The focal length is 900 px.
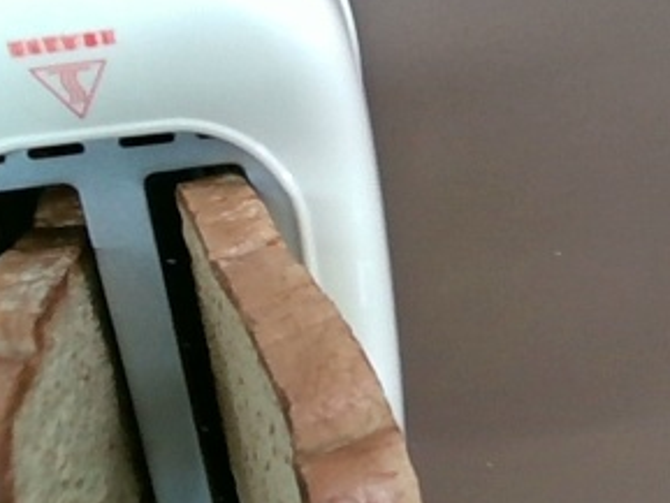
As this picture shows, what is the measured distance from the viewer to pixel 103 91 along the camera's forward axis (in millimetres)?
213

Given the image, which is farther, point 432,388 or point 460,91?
point 432,388

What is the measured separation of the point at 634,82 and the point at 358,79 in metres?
0.196

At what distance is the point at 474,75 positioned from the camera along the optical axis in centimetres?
37.8

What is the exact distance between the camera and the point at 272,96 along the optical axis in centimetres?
21.5

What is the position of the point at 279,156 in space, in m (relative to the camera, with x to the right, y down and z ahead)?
(-0.013, -0.023, 0.220)

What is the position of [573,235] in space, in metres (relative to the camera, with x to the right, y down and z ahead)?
(0.110, -0.007, 0.404)

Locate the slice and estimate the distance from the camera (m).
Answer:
(309, 413), 0.143 m

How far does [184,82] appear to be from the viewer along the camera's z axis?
0.213 m

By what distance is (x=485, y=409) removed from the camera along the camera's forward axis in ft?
1.425

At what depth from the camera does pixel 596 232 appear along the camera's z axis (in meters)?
0.404

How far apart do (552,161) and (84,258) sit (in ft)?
0.749

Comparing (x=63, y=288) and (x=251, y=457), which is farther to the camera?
(x=63, y=288)

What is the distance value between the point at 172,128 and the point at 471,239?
8.39 inches

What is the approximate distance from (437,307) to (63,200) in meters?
0.216

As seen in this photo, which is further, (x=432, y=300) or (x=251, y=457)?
(x=432, y=300)

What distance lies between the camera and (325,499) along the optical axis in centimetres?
13.2

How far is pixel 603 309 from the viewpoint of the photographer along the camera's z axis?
1.372 ft
